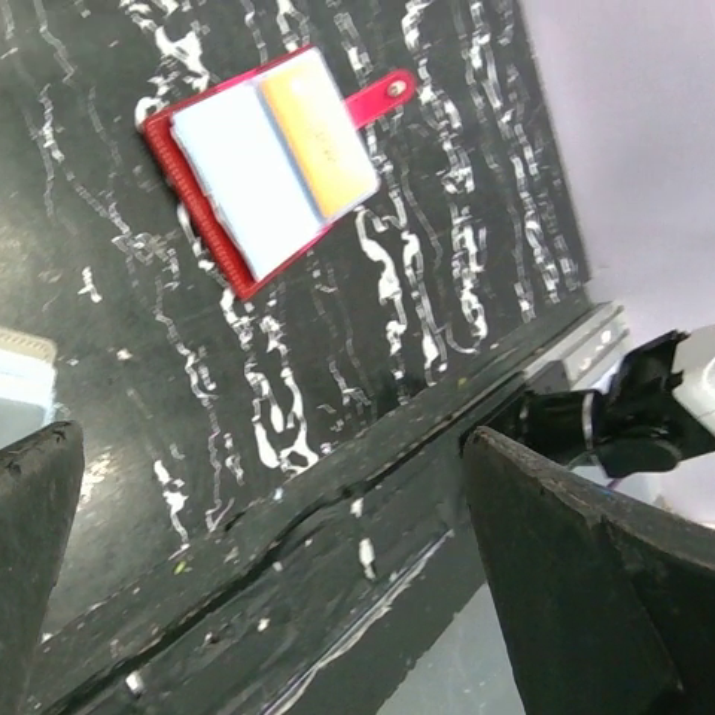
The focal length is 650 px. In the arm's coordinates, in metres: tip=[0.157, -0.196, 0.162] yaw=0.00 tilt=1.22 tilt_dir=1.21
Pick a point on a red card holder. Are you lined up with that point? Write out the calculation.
Red card holder: pixel (382, 96)
Going straight down, the gripper lands at: (8, 461)
Gap right in the picture ≈ 0.221 m
Gap up in the picture ≈ 0.254 m
Picture right, in the arm's axes = (cos(yaw), sin(yaw)) = (cos(0.00), sin(0.00)) = (1.000, 0.000)
Picture up, in the arm's axes = (-sin(yaw), cos(yaw)) = (0.000, 1.000)
Move = gap right × picture right + gap up × picture up = 0.221 × (1.000, 0.000) + 0.254 × (0.000, 1.000) = (0.221, 0.254) m
New position = tip + move = (0.157, -0.196) + (0.221, 0.254) = (0.378, 0.058) m
Length of the move = √(0.221² + 0.254²) = 0.337 m
Lined up (within 0.02 m)? 0.337 ≥ 0.02, so no
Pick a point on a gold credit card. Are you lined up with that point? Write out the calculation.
Gold credit card: pixel (298, 88)
Going straight down, the gripper lands at: (8, 461)
Gap right in the picture ≈ 0.140 m
Gap up in the picture ≈ 0.222 m
Picture right, in the arm's axes = (cos(yaw), sin(yaw)) = (cos(0.00), sin(0.00)) = (1.000, 0.000)
Picture up, in the arm's axes = (-sin(yaw), cos(yaw)) = (0.000, 1.000)
Move = gap right × picture right + gap up × picture up = 0.140 × (1.000, 0.000) + 0.222 × (0.000, 1.000) = (0.140, 0.222) m
New position = tip + move = (0.157, -0.196) + (0.140, 0.222) = (0.297, 0.026) m
Length of the move = √(0.140² + 0.222²) = 0.262 m
Lined up (within 0.02 m)? 0.262 ≥ 0.02, so no
